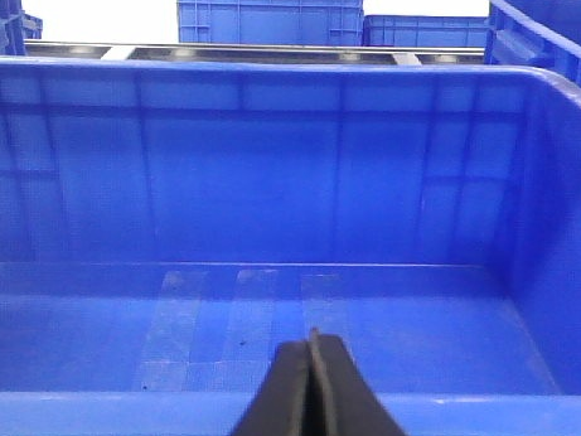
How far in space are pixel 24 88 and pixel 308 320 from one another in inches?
9.74

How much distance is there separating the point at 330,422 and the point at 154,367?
0.33 metres

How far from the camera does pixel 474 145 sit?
0.44 metres

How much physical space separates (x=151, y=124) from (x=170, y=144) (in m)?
0.02

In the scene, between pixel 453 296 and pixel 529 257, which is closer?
pixel 529 257

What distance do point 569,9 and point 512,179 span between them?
0.39 metres

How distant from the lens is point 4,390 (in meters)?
0.37

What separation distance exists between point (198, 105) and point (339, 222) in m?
0.14

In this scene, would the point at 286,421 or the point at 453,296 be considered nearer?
the point at 286,421

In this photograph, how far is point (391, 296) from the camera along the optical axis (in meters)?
0.46

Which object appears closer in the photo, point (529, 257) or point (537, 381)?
point (537, 381)

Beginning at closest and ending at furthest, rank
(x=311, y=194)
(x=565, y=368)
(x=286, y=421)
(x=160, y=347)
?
(x=286, y=421)
(x=565, y=368)
(x=160, y=347)
(x=311, y=194)

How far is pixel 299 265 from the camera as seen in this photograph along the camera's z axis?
1.600 ft

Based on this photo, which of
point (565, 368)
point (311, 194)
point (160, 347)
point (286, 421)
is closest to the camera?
point (286, 421)

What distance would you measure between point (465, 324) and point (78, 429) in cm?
32.9

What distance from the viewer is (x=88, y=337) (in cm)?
41.4

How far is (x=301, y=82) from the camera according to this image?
0.42 metres

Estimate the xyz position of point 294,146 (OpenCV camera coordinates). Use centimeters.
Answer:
(0.3, -5.1, 44.0)

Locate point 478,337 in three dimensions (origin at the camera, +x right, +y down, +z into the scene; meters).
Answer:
(0.128, 0.081, 0.422)

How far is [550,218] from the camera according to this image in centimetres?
39.7

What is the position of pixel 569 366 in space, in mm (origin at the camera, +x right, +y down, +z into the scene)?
(165, 87, 368)

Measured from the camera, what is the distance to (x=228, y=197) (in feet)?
1.50

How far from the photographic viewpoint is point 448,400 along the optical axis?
165 millimetres
